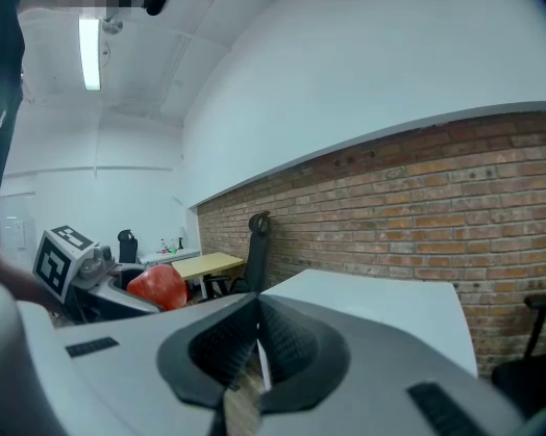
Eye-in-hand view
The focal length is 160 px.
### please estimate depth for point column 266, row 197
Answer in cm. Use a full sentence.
The camera sees point column 266, row 197 at a depth of 119.2 centimetres.

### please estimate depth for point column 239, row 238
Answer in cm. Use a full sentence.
The camera sees point column 239, row 238 at a depth of 150.0 centimetres.

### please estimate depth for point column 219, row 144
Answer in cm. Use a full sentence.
The camera sees point column 219, row 144 at a depth of 138.0 centimetres.

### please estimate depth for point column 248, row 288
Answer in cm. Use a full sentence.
The camera sees point column 248, row 288 at a depth of 101.2 centimetres.

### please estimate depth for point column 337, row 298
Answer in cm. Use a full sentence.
The camera sees point column 337, row 298 at a depth of 58.9 centimetres.

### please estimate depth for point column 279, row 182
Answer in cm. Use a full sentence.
The camera sees point column 279, row 182 at a depth of 108.9 centimetres.

